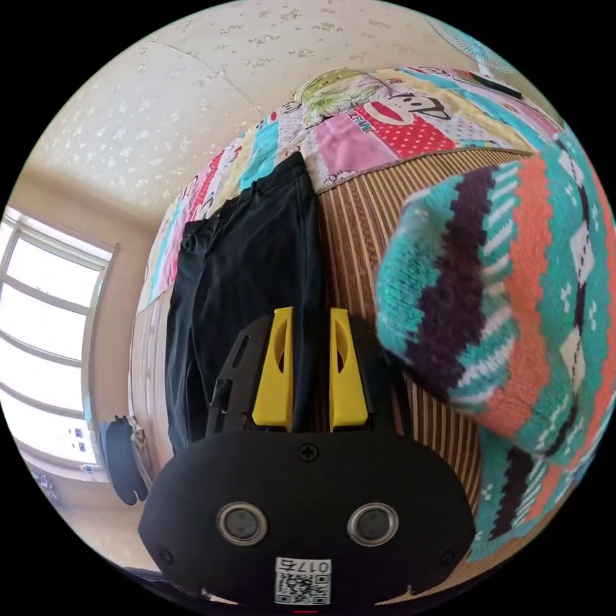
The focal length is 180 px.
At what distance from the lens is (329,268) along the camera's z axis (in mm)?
189

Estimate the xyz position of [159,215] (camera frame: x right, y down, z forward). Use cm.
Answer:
(-119.2, -79.7, 104.0)

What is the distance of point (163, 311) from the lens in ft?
1.53

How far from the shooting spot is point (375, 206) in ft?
0.57

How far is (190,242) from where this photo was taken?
36.6cm

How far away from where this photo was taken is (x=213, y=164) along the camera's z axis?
25.23 inches

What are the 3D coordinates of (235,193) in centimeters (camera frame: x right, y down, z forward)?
(-18.5, -31.6, 38.9)

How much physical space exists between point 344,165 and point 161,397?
68.3 centimetres

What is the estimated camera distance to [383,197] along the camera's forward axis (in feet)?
0.56

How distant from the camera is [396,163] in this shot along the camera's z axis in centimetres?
16.8

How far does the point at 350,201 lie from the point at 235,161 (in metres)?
0.62

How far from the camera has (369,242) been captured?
0.563 feet

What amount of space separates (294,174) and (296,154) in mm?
71

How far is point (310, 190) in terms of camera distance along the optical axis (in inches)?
8.63

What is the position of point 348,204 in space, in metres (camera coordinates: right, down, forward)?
(0.053, -0.135, 0.194)
